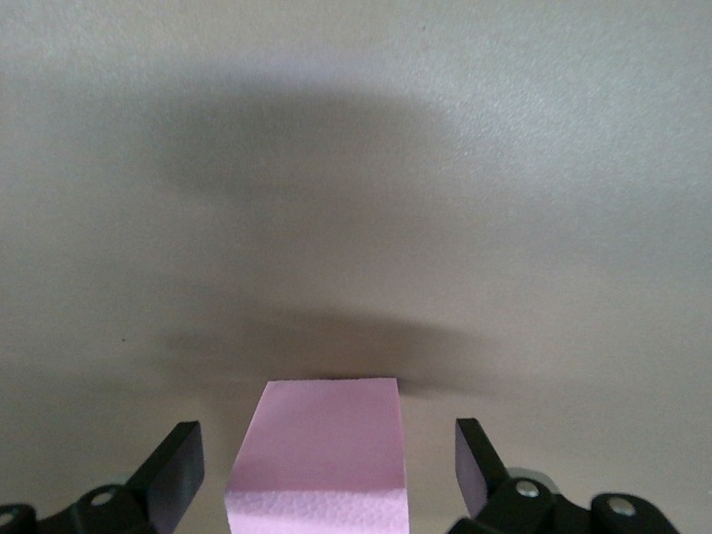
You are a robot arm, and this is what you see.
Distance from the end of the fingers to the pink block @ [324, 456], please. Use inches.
0.9 in.
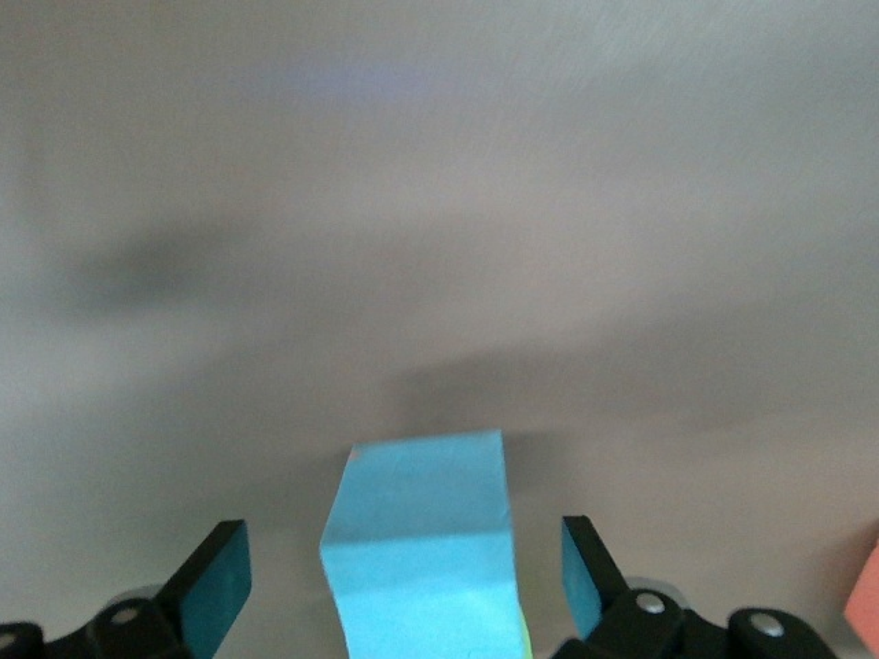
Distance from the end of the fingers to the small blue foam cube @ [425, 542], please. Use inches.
0.8 in.
